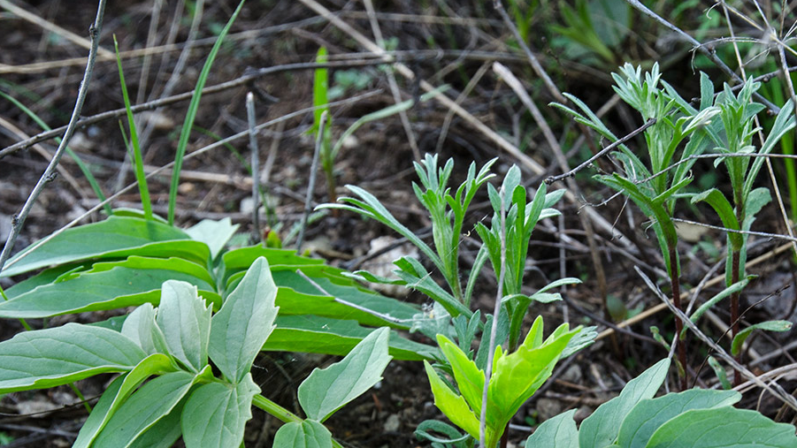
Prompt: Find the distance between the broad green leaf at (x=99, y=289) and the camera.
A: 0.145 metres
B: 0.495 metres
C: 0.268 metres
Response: B

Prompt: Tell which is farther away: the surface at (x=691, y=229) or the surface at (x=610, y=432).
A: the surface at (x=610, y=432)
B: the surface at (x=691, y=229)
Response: B

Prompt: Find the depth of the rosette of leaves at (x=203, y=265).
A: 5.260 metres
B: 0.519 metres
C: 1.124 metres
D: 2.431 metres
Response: B

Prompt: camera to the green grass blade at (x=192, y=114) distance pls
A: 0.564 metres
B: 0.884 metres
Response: A

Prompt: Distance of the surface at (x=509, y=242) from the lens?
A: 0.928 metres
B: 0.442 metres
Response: B

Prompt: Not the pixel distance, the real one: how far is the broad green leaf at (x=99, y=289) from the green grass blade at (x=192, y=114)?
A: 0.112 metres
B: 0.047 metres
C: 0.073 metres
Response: A

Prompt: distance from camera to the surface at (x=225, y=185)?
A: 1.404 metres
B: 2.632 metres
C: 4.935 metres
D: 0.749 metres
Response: D

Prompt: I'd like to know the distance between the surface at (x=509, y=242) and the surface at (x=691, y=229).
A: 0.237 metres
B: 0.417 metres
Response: A

